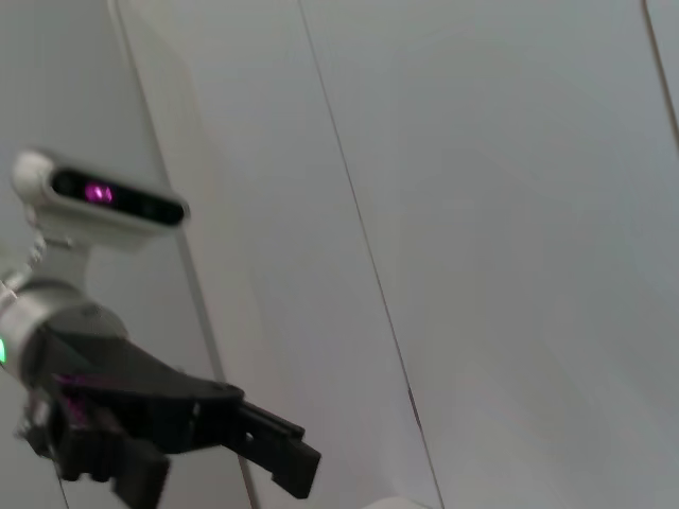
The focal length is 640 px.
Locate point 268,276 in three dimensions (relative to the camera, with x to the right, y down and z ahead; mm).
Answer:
(-118, 29, 971)

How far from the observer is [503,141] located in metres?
0.474

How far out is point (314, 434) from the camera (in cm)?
97.8

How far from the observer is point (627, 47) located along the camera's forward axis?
0.377m

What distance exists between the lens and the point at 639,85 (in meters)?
0.376

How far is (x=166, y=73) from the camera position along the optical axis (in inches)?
45.39

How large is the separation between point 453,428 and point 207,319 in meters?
0.845

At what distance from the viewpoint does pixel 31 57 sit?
51.25 inches

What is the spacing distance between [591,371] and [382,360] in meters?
0.299

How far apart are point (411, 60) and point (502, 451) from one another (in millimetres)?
354

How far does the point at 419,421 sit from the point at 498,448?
125 mm

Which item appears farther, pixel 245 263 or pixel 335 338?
pixel 245 263

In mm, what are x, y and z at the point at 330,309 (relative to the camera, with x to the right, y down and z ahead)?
(-20, 66, 812)

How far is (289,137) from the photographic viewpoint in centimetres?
78.6

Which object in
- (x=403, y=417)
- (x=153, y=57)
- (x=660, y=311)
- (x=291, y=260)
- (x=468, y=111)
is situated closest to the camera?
(x=660, y=311)

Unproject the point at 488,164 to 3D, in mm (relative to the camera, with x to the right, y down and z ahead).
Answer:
(109, -71, 493)

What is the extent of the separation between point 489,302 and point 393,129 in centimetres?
18.1

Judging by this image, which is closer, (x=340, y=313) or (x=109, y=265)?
(x=340, y=313)

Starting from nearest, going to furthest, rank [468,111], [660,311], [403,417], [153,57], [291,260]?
[660,311] → [468,111] → [403,417] → [291,260] → [153,57]

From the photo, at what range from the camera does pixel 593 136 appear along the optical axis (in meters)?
0.408

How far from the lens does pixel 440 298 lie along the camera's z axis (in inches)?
23.32

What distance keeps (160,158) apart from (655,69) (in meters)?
1.156

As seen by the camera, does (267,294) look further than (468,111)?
Yes
